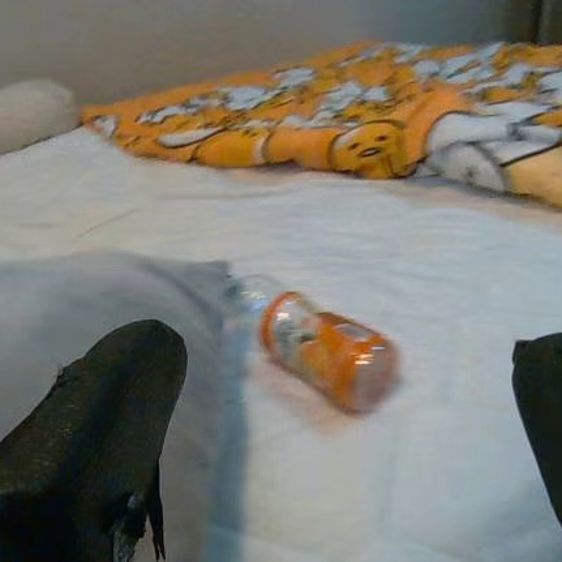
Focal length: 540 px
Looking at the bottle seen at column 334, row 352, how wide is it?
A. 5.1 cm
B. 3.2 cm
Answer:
A
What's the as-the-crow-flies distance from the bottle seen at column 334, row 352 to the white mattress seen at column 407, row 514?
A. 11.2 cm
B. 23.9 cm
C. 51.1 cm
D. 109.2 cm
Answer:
A
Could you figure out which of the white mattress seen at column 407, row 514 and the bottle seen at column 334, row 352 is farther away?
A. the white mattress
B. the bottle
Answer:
B
